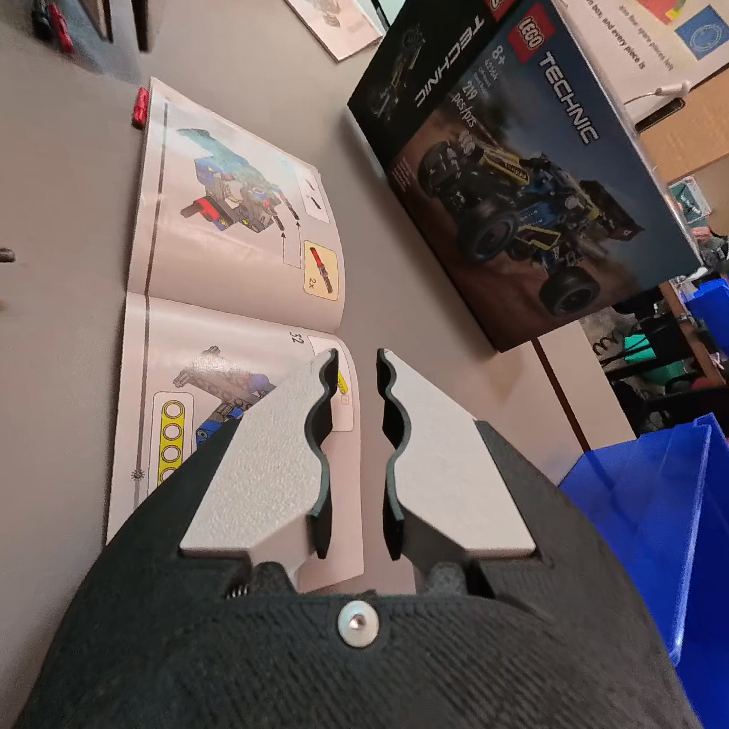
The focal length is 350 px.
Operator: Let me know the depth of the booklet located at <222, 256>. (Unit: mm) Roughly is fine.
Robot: about 163 mm
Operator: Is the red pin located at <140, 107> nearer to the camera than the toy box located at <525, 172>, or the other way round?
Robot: the red pin
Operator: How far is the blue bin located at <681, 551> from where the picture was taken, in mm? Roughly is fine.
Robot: about 150 mm
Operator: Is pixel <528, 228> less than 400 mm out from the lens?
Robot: yes
